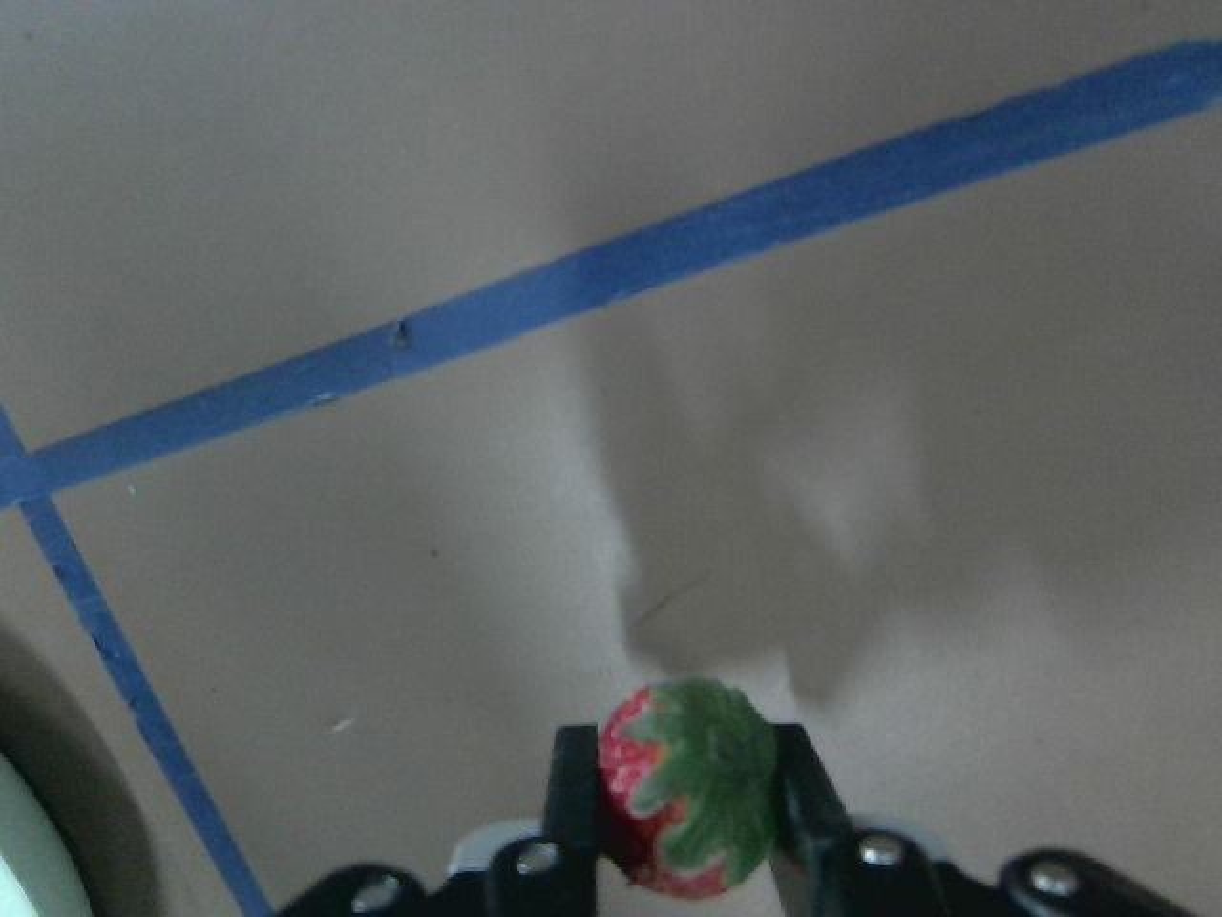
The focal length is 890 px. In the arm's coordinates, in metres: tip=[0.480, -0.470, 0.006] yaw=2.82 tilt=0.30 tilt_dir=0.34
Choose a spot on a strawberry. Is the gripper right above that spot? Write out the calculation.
Strawberry: at (684, 746)
Where the gripper would land: (680, 780)
Offset right in the picture ≈ 0.005 m
Offset up in the picture ≈ 0.025 m
Picture right, in the arm's axes = (cos(yaw), sin(yaw)) = (cos(2.82), sin(2.82)) = (-0.949, 0.316)
Picture up, in the arm's axes = (-sin(yaw), cos(yaw)) = (-0.316, -0.949)
Move = offset right × picture right + offset up × picture up = 0.005 × (-0.949, 0.316) + 0.025 × (-0.316, -0.949) = (-0.013, -0.022) m
New position = tip + move = (0.480, -0.470) + (-0.013, -0.022) = (0.467, -0.492) m
Length of the move = √((-0.013)² + (-0.022)²) = 0.026 m
Lined up (within 0.02 m)? 0.026 ≥ 0.02, so no
